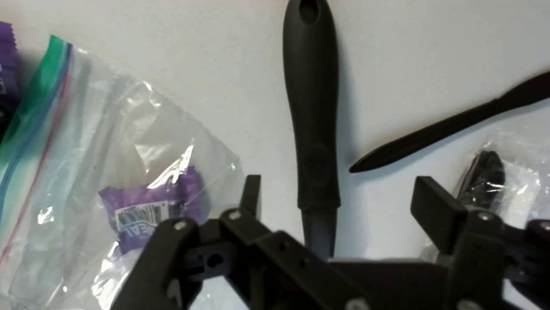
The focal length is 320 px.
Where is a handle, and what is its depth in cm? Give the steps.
Pixel: (310, 50)
Opposite edges: (290, 107), (336, 104)
Size in pixels = √((336 - 290)² + (107 - 104)²) = 46 px
Actual size ≈ 2.4 cm
Depth = focal length · actual size / size in pixels = 320 · 2.4 / 46 = 16.7 cm
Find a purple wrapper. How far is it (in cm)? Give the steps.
Pixel: (140, 206)
Opposite edges: (109, 222), (199, 192)
Size in pixels = √((199 - 109)² + (222 - 192)²) = 95 px
Actual size ≈ 5.5 cm
Depth = focal length · actual size / size in pixels = 320 · 5.5 / 95 = 18.5 cm
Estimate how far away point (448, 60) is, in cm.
18.2
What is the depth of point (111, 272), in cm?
18.8
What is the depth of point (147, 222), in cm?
18.1
